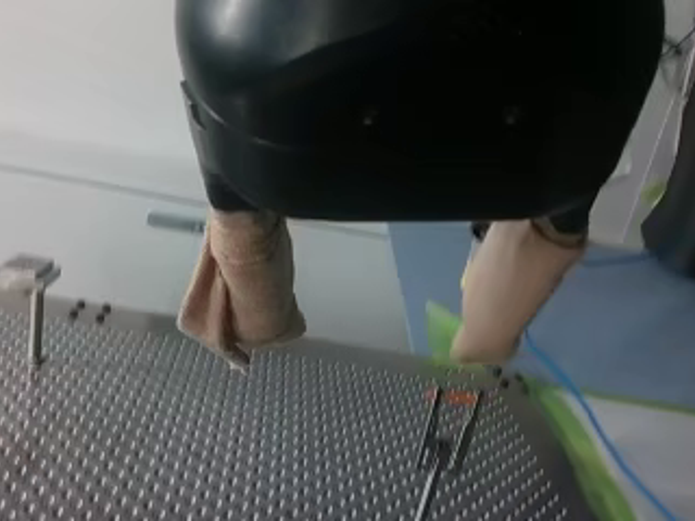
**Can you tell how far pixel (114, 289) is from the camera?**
About 1211 mm

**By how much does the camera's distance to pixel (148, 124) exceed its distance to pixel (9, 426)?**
About 687 mm

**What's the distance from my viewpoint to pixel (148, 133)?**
About 1237 mm

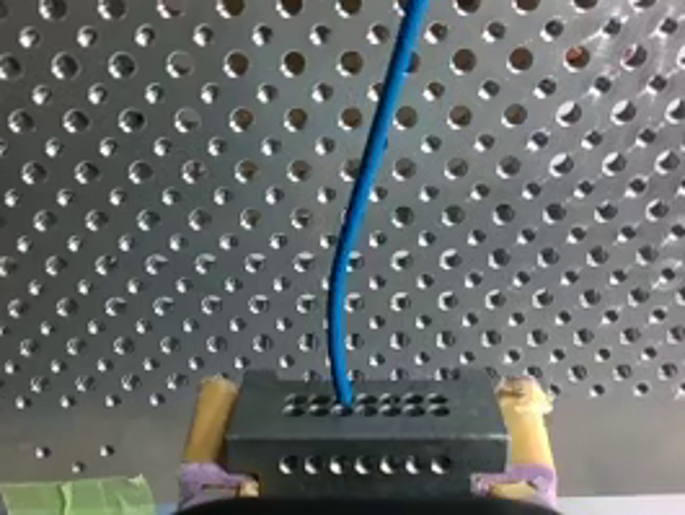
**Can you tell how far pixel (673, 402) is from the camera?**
About 354 mm

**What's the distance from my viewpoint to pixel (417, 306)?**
About 328 mm

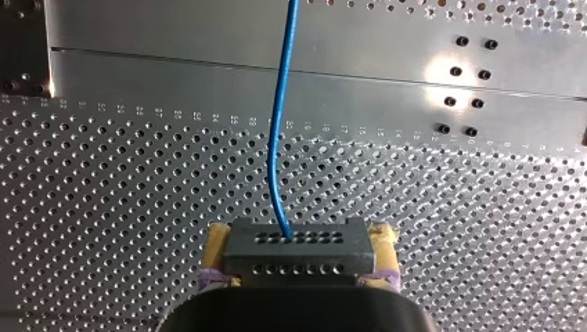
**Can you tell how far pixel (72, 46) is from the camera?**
About 397 mm

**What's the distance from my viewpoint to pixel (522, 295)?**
About 483 mm

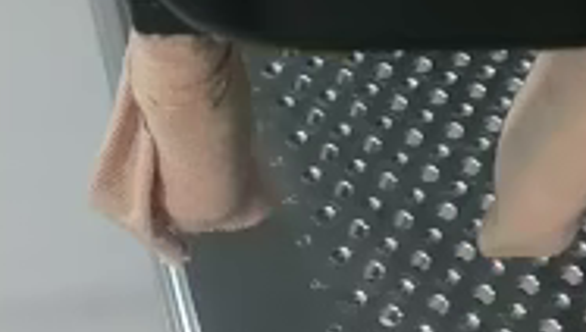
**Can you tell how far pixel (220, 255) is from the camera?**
About 376 mm

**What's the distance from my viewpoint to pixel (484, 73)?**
About 450 mm

